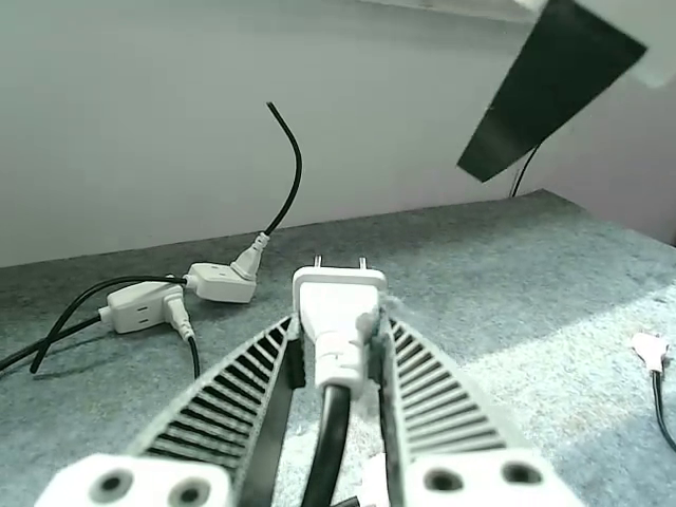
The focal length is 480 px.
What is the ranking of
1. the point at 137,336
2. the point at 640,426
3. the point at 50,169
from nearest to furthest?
1. the point at 640,426
2. the point at 137,336
3. the point at 50,169

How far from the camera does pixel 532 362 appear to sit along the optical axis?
1.176 feet

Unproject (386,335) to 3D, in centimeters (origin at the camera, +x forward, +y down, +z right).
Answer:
(11.9, 2.0, 1.2)

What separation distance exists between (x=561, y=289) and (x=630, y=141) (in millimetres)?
485

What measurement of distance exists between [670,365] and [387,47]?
15.58 inches

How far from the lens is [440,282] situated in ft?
1.51

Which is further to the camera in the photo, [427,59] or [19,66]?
[427,59]

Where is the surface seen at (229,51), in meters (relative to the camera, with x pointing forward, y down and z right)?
(0.431, -0.182, -0.097)

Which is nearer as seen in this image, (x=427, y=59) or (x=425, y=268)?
(x=425, y=268)

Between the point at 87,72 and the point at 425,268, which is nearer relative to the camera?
the point at 87,72

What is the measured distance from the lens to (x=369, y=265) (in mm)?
478

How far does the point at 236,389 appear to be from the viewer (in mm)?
99

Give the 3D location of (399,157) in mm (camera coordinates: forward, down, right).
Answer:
(580, -117, 75)

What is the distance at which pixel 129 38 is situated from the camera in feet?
1.27

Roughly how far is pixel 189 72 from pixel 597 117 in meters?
0.61

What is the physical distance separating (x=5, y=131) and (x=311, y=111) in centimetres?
26.7

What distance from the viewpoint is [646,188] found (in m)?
0.90

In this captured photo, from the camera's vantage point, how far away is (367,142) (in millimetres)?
547

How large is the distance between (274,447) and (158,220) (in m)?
0.40

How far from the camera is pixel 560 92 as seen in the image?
11.5 cm

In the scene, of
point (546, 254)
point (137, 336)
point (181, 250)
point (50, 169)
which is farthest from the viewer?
point (546, 254)

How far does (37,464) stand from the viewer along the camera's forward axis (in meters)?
0.25

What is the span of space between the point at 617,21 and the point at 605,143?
77.8 cm
